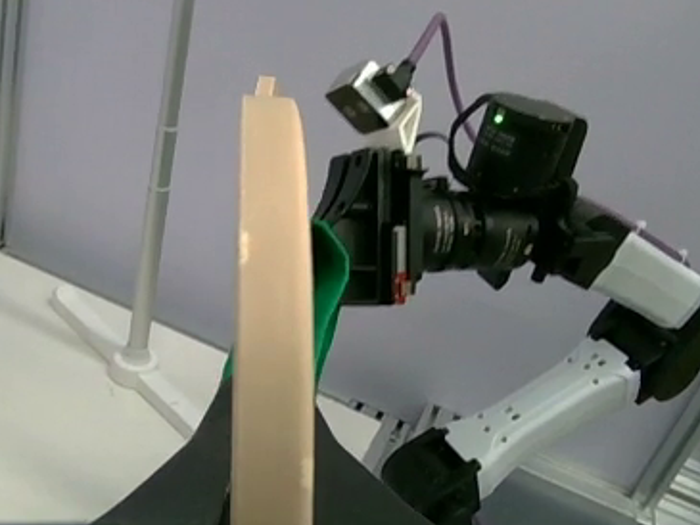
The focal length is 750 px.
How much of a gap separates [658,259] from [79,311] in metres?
0.687

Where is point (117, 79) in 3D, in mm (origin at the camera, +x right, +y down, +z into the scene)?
(-320, -252, 1017)

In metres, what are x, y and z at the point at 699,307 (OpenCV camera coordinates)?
(0.315, 0.042, 0.706)

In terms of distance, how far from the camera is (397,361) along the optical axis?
102.7cm

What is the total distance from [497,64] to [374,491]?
845mm

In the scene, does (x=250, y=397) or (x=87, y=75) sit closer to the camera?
(x=250, y=397)

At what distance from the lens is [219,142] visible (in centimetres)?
100.2

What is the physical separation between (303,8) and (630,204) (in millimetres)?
445

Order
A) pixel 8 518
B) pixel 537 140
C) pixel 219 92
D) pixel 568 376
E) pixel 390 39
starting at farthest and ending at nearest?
1. pixel 219 92
2. pixel 390 39
3. pixel 568 376
4. pixel 8 518
5. pixel 537 140

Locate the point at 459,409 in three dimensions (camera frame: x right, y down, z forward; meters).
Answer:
(0.147, 0.200, 1.024)

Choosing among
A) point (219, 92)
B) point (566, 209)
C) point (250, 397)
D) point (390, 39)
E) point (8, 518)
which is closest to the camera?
point (250, 397)

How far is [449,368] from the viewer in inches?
39.78

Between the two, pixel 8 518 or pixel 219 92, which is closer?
pixel 8 518

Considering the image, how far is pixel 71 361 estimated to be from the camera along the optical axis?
884 millimetres

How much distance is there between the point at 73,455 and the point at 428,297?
482 millimetres

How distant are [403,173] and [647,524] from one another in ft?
2.214

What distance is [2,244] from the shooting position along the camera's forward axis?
1.155m

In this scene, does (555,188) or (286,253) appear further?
(555,188)

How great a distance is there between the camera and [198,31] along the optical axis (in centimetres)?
96.4

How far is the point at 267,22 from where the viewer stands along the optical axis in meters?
0.935

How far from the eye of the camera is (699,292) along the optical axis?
2.282 feet

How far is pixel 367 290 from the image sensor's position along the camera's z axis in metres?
0.480

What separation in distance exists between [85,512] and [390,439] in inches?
36.13
